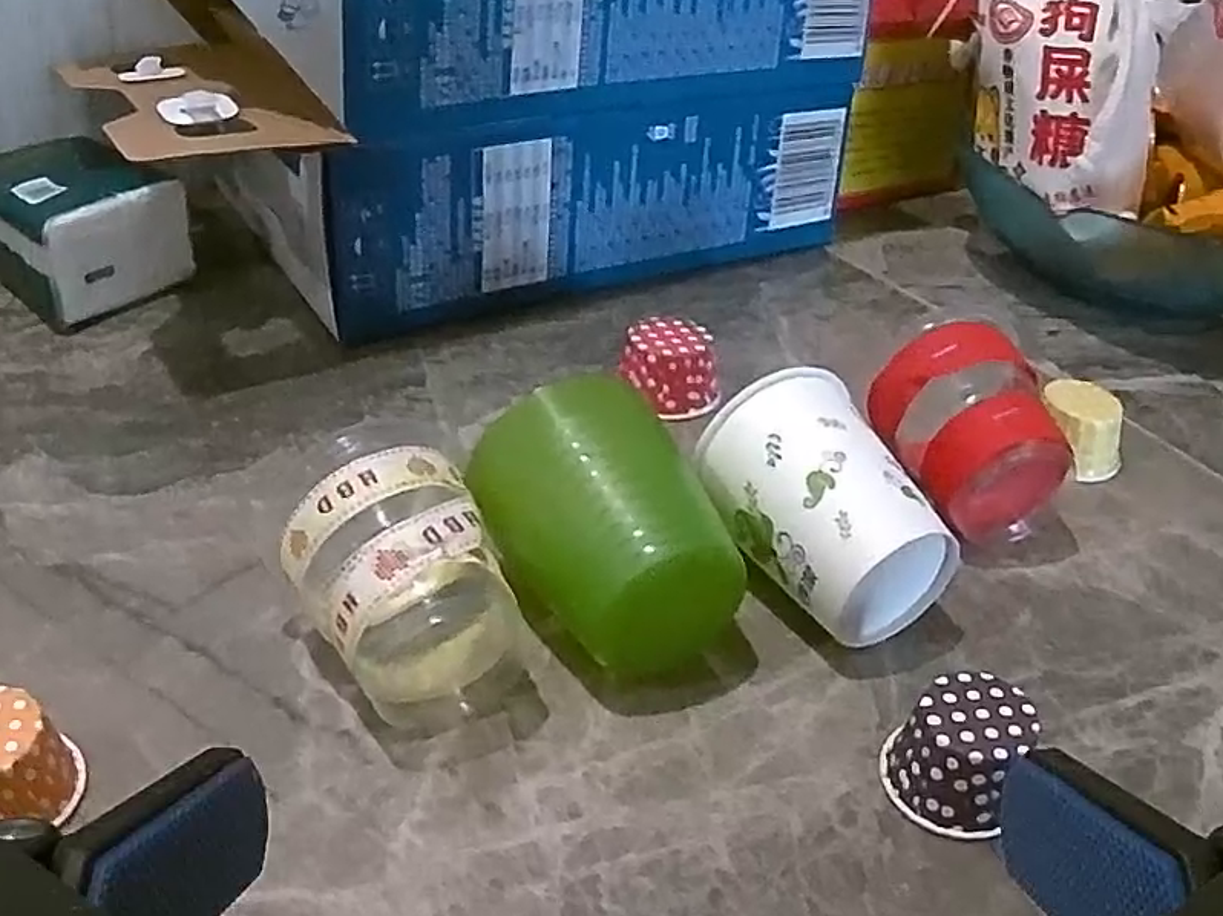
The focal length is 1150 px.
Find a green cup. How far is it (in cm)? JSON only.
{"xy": [601, 521], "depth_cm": 34.6}
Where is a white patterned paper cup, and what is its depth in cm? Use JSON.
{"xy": [797, 472], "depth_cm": 37.2}
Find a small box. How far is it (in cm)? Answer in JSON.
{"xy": [81, 230], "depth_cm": 51.9}
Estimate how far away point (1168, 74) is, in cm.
61.1
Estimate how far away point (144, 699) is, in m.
0.344
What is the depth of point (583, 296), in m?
0.590
